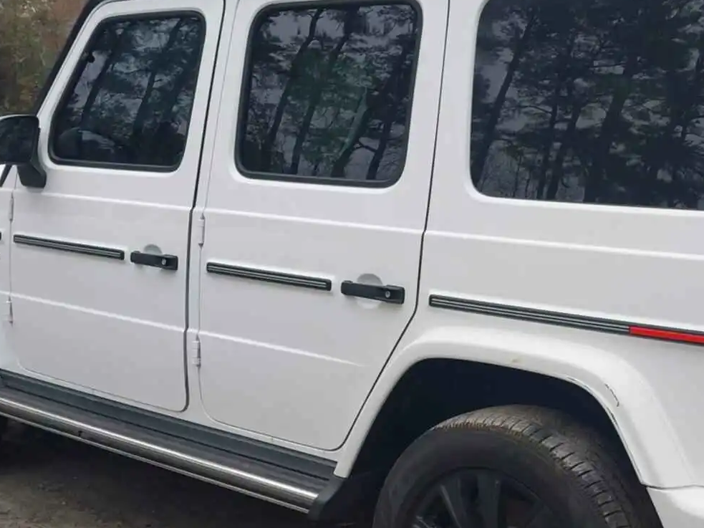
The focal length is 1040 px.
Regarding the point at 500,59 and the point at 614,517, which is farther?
the point at 500,59

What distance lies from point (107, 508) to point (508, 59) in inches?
108

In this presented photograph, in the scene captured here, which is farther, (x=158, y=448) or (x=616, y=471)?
(x=158, y=448)

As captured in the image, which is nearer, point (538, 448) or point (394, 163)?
point (538, 448)

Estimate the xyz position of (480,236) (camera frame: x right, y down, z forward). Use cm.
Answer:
(36, -8, 292)

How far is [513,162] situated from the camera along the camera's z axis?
2920 millimetres

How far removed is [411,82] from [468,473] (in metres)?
1.19

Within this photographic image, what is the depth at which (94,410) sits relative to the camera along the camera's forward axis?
407cm

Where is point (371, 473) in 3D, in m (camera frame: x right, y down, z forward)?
(0.06, 0.66, 3.25)

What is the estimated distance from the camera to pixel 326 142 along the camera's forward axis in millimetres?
3414

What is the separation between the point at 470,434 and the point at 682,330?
66 cm

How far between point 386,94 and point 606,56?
29.9 inches

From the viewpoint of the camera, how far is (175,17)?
13.1ft

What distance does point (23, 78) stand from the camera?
33997 mm

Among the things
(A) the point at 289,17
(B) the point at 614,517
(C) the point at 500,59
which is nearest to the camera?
(B) the point at 614,517

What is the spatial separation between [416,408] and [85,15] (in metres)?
2.22

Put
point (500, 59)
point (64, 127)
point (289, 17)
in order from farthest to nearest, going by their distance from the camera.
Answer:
point (64, 127), point (289, 17), point (500, 59)

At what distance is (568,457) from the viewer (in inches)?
103

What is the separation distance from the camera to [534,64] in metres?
2.91

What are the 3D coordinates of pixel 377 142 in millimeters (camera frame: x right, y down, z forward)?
(83, -375, 3260)

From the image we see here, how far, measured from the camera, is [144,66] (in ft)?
13.4

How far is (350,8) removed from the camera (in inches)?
134

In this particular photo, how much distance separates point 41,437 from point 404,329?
123 inches
